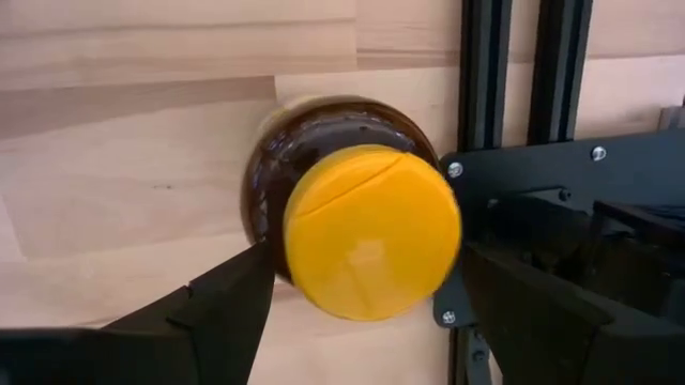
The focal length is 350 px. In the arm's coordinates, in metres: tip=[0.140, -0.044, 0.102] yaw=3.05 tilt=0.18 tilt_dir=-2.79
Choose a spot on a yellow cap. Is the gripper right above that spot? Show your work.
Yellow cap: at (369, 229)
Going straight down, the gripper lands at: (373, 252)
Error right in the image: about -0.006 m
Error up in the image: about 0.015 m
Image right, in the arm's axes = (cos(yaw), sin(yaw)) = (cos(3.05), sin(3.05)) = (-0.996, 0.091)
Image up, in the arm's axes = (-sin(yaw), cos(yaw)) = (-0.091, -0.996)
Move = error right * image right + error up * image up = -0.006 * (-0.996, 0.091) + 0.015 * (-0.091, -0.996) = (0.005, -0.015) m
New position = tip + move = (0.140, -0.044) + (0.005, -0.015) = (0.145, -0.059) m
Distance to move = sqrt(0.005^2 + (-0.015)^2) = 0.016 m
Lined up (within 0.02 m)? 0.016 < 0.02, so yes
